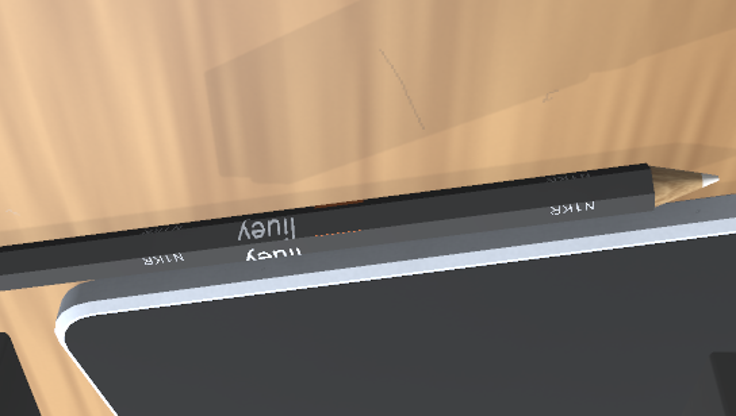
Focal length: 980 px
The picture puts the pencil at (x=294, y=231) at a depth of one hundred fifty-eight millimetres.
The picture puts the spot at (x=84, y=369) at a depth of one hundred eighty-three millimetres.
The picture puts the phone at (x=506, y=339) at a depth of one hundred seventy-five millimetres.
